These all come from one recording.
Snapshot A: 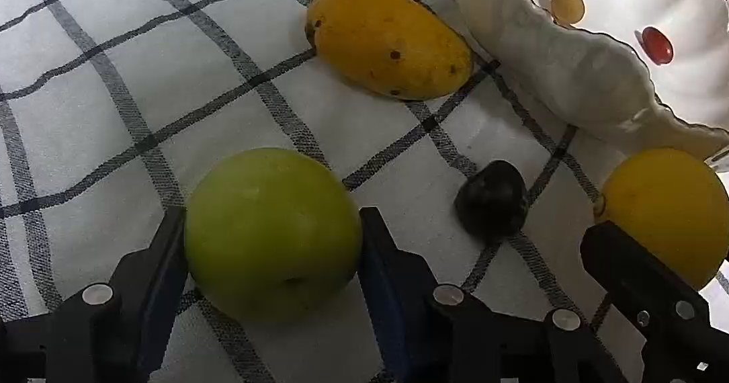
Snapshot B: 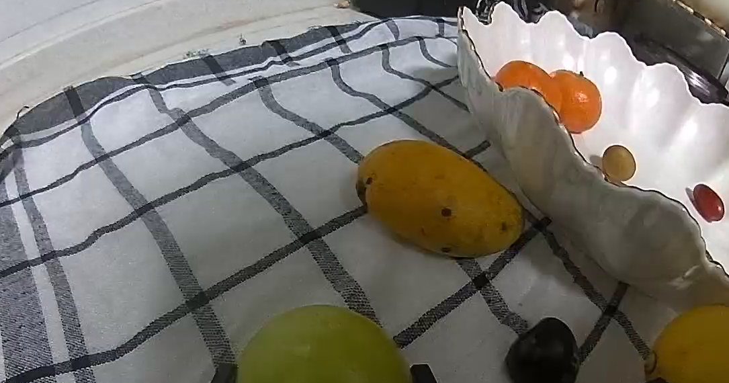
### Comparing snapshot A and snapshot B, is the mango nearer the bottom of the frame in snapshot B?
yes

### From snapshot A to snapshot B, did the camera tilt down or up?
up

